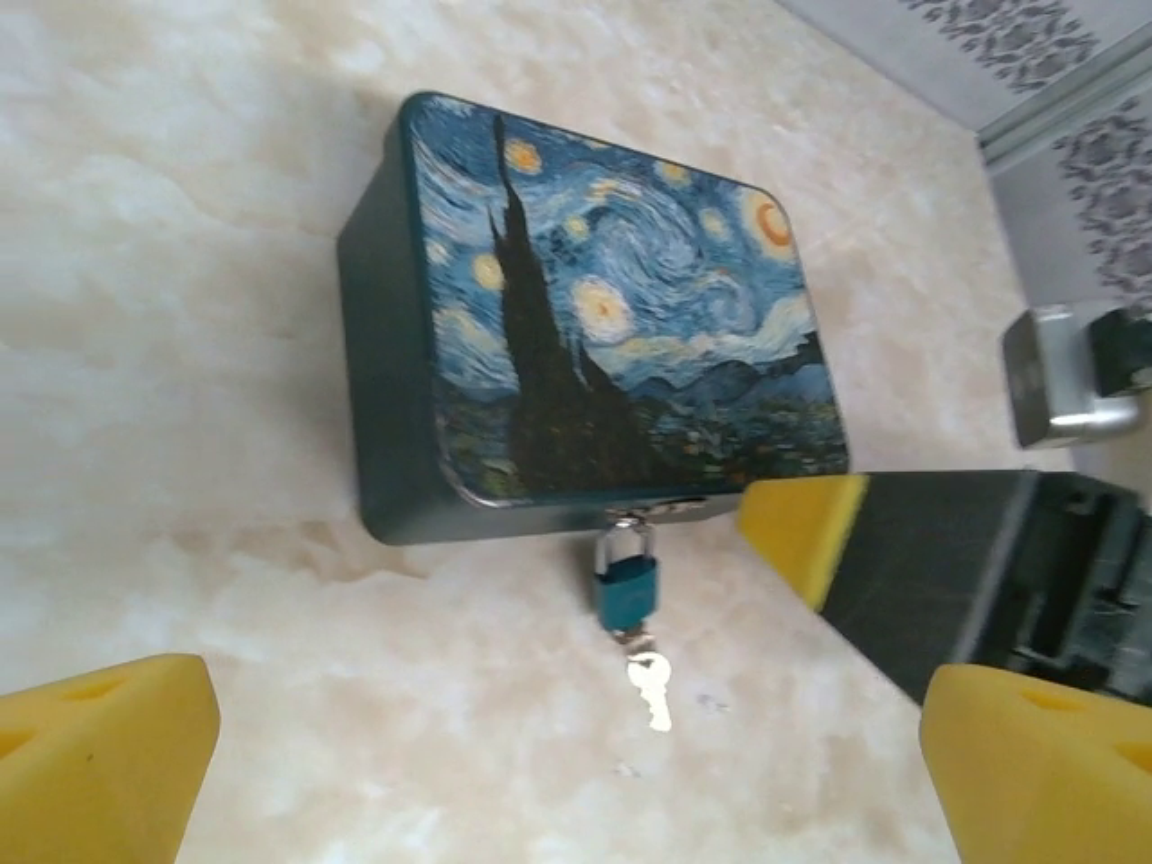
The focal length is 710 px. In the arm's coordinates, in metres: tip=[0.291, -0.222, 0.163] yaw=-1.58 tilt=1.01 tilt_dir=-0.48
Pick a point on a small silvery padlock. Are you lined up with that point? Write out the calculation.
Small silvery padlock: pixel (625, 580)
Spot straight below the gripper: (271, 714)
Gap right in the image ≈ 0.111 m
Gap up in the image ≈ 0.048 m
Image right, in the arm's axes = (cos(yaw), sin(yaw)) = (cos(-1.58), sin(-1.58)) = (-0.009, -1.000)
Image up, in the arm's axes = (-sin(yaw), cos(yaw)) = (1.000, -0.009)
Move = gap right × image right + gap up × image up = 0.111 × (-0.009, -1.000) + 0.048 × (1.000, -0.009) = (0.047, -0.111) m
New position = tip + move = (0.291, -0.222) + (0.047, -0.111) = (0.338, -0.333) m
Distance to move = √(0.047² + (-0.111)²) = 0.121 m
Lined up (within 0.02 m)? 0.121 ≥ 0.02, so no
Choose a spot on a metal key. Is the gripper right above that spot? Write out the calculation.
Metal key: pixel (650, 670)
Spot straight below the gripper: (271, 714)
Gap right in the image ≈ 0.143 m
Gap up in the image ≈ 0.019 m
Image right, in the arm's axes = (cos(yaw), sin(yaw)) = (cos(-1.58), sin(-1.58)) = (-0.009, -1.000)
Image up, in the arm's axes = (-sin(yaw), cos(yaw)) = (1.000, -0.009)
Move = gap right × image right + gap up × image up = 0.143 × (-0.009, -1.000) + 0.019 × (1.000, -0.009) = (0.018, -0.143) m
New position = tip + move = (0.291, -0.222) + (0.018, -0.143) = (0.309, -0.365) m
Distance to move = √(0.018² + (-0.143)²) = 0.144 m
Lined up (within 0.02 m)? 0.144 ≥ 0.02, so no
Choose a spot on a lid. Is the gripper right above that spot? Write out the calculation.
Lid: pixel (625, 346)
Spot straight below the gripper: (271, 714)
Gap right in the image ≈ 0.070 m
Gap up in the image ≈ 0.109 m
Image right, in the arm's axes = (cos(yaw), sin(yaw)) = (cos(-1.58), sin(-1.58)) = (-0.009, -1.000)
Image up, in the arm's axes = (-sin(yaw), cos(yaw)) = (1.000, -0.009)
Move = gap right × image right + gap up × image up = 0.070 × (-0.009, -1.000) + 0.109 × (1.000, -0.009) = (0.108, -0.071) m
New position = tip + move = (0.291, -0.222) + (0.108, -0.071) = (0.399, -0.293) m
Distance to move = √(0.108² + (-0.071)²) = 0.129 m
Lined up (within 0.02 m)? 0.129 ≥ 0.02, so no
